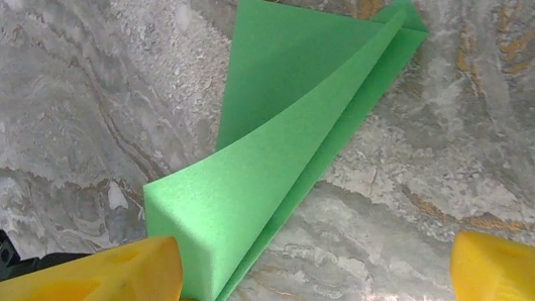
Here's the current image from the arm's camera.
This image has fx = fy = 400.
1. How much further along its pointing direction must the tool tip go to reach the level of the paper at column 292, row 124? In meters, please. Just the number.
0.046
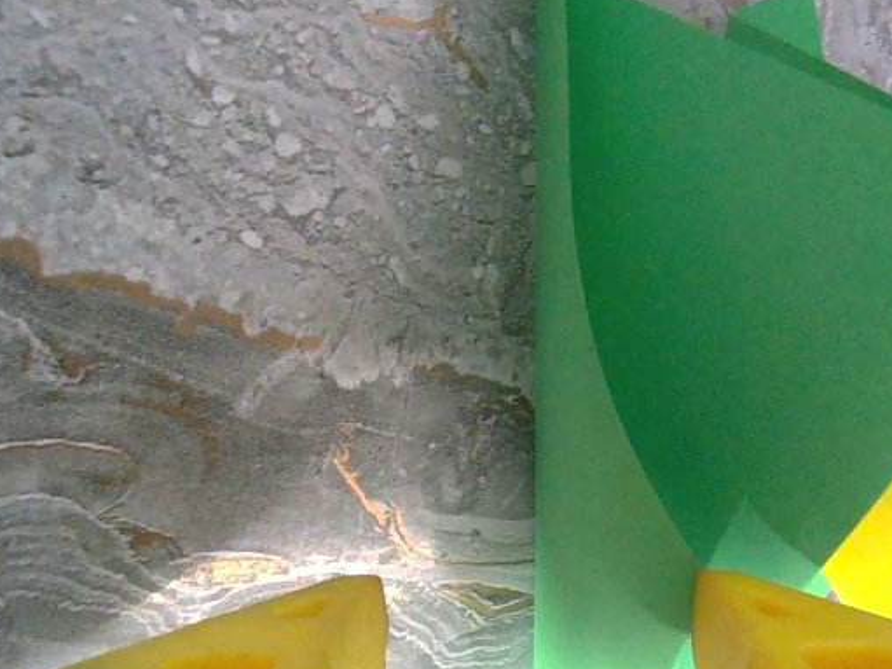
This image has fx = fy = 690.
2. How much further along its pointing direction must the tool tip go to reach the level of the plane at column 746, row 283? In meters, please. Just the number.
0.016
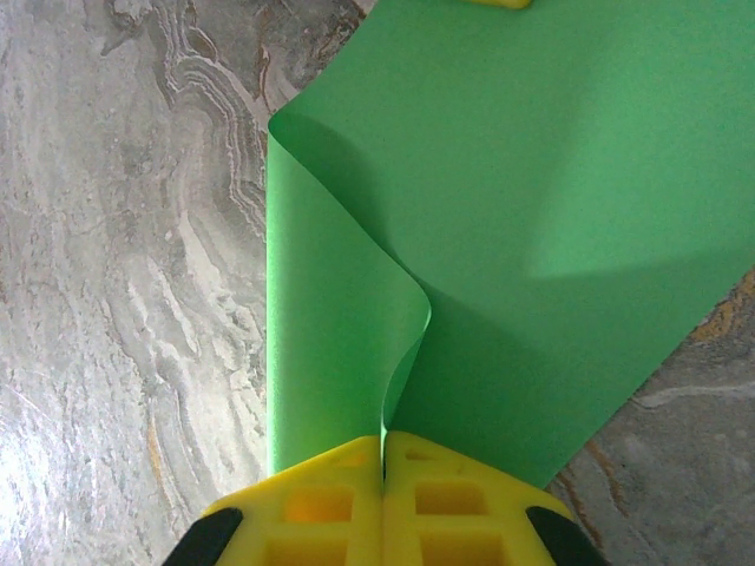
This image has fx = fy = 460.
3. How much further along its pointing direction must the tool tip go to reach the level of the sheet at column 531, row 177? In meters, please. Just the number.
0.023
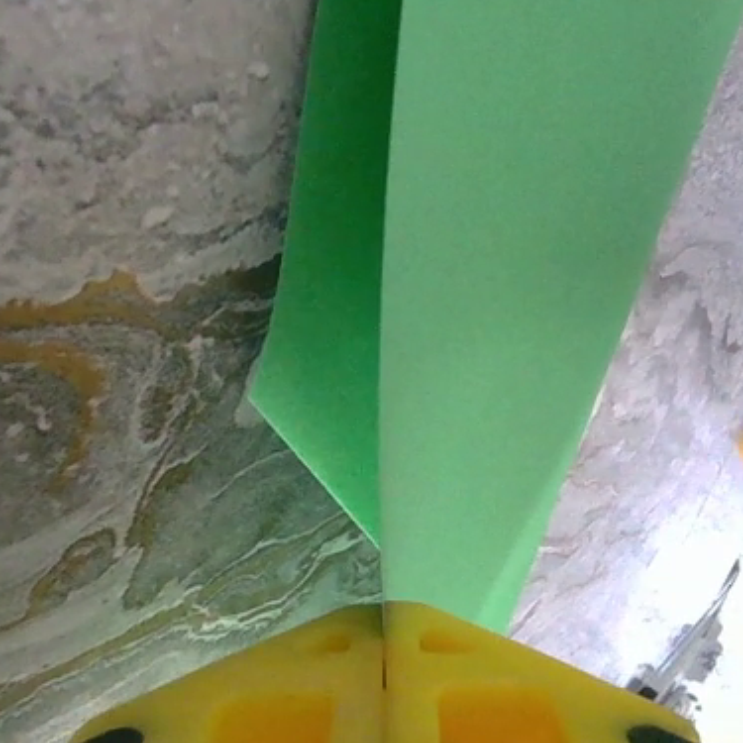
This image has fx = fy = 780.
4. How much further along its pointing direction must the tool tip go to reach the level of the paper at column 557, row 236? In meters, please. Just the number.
0.046
